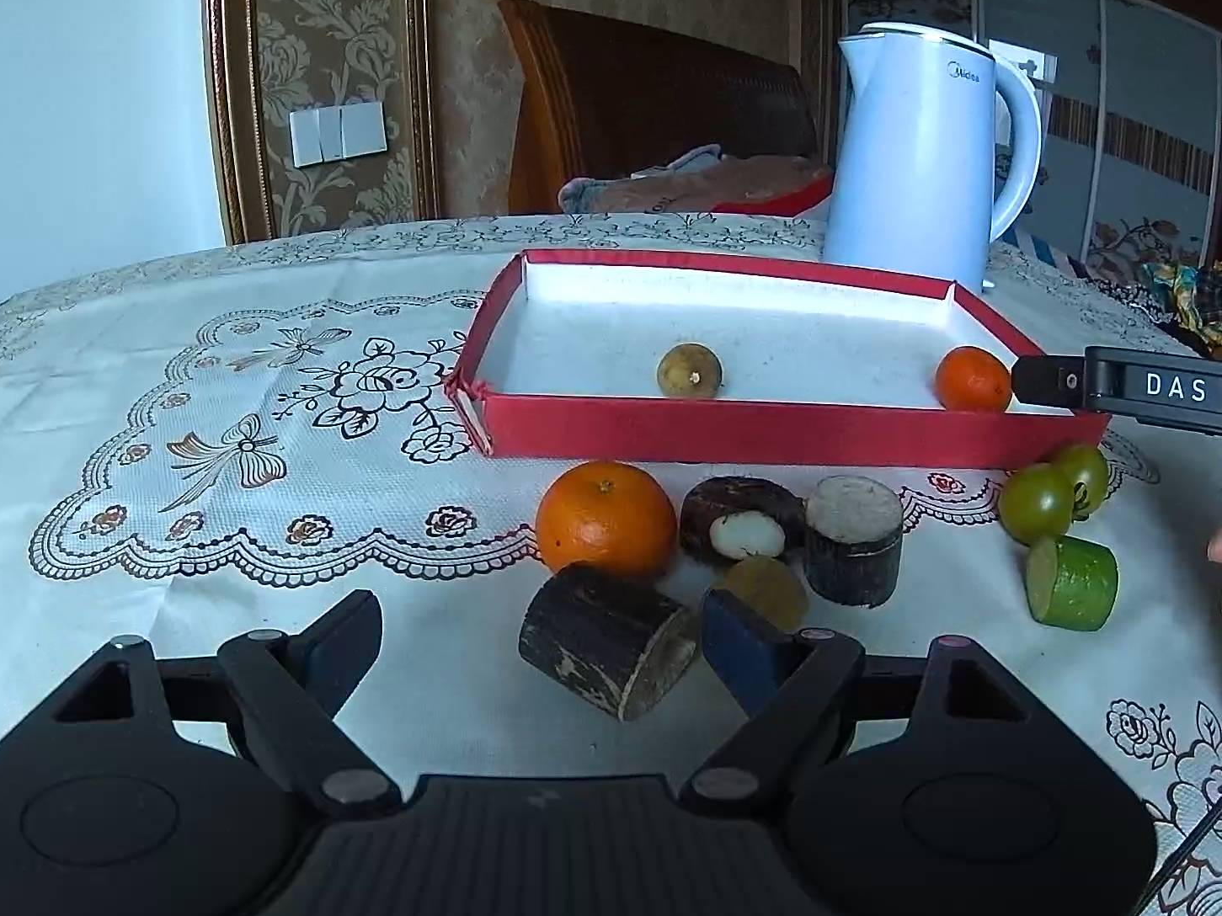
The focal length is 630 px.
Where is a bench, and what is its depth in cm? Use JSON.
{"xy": [128, 428], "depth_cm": 28.2}
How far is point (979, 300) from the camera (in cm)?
34.5
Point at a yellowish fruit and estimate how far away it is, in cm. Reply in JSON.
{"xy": [765, 590], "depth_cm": 16.4}
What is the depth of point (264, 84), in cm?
74.5
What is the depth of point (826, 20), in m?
2.371
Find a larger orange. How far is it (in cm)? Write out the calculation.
Position in the image: (605, 519)
Edge pixels: (536, 515), (677, 520)
Apparent size = sqrt((677 - 536)^2 + (520 - 515)^2) = 141 px
True size ≈ 4.2 cm
Depth = focal length * true size / apparent size = 630 * 4.2 / 141 = 18.8 cm
